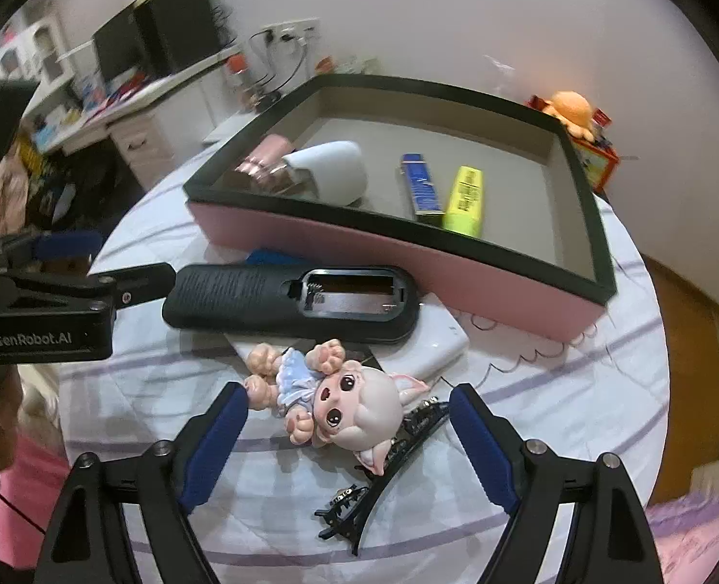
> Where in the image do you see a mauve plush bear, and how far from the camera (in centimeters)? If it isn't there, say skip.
skip
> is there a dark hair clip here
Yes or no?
yes
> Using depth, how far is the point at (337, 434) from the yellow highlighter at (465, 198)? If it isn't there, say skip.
Best guess: 18.3 centimetres.
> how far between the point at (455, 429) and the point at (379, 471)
Best guess: 4.1 centimetres.
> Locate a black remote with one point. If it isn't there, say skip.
(286, 307)
